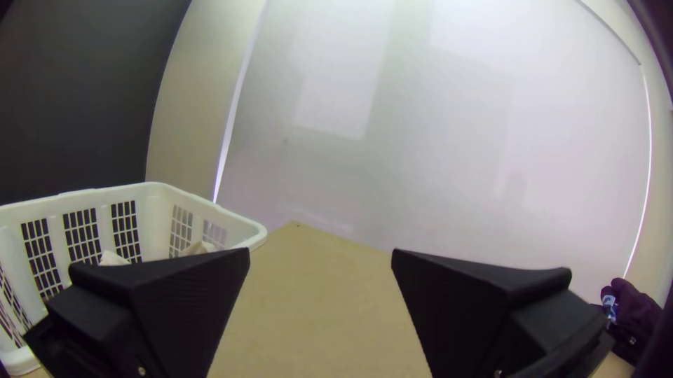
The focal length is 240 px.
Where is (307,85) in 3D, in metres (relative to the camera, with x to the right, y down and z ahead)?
(-0.037, -0.328, 0.678)

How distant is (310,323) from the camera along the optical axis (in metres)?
0.235

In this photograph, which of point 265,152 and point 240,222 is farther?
point 265,152

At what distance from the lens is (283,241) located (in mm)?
402

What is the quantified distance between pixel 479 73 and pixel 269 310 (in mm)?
737

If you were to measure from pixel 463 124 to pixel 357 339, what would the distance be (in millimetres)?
587

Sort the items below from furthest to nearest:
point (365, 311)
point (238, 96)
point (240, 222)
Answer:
point (238, 96), point (240, 222), point (365, 311)

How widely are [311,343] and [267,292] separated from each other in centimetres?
8.5

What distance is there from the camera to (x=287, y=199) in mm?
746

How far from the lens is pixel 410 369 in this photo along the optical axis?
18.9cm

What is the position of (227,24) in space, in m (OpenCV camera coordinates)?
(-0.372, -0.685, 0.747)

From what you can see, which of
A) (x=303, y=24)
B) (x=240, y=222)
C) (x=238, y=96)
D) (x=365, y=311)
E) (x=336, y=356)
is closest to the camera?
(x=336, y=356)

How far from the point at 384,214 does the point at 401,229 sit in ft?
0.210

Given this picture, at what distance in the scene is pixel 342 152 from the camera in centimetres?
67.2

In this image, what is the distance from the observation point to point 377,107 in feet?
2.044

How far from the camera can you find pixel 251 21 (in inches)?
28.01

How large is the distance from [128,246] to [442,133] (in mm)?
900

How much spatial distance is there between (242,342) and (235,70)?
33.52 inches

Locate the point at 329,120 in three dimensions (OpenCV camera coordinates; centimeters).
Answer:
(2.7, -20.9, 67.2)

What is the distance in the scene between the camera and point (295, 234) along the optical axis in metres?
0.444

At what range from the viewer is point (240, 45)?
73.8 cm

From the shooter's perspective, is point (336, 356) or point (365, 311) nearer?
point (336, 356)

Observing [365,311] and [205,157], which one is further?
[205,157]
